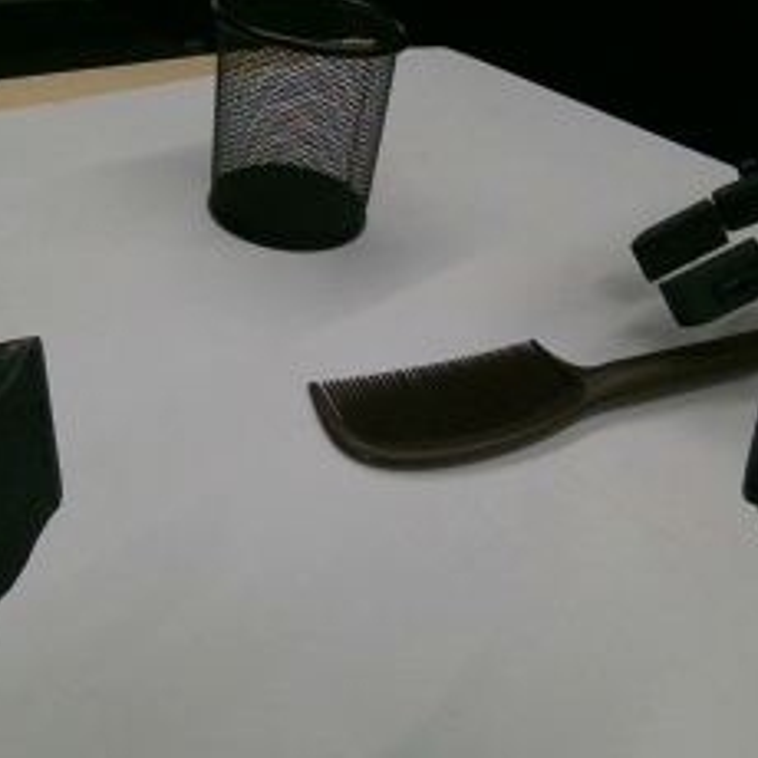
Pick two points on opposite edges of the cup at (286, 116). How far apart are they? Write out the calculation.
True span ≈ 7.7 cm
Edge pixels: (217, 116), (385, 118)
Span in pixels = √((385 - 217)² + (118 - 116)²) = 168 px
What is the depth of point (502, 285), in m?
0.36
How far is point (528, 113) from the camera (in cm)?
57.2
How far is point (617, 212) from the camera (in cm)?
45.2
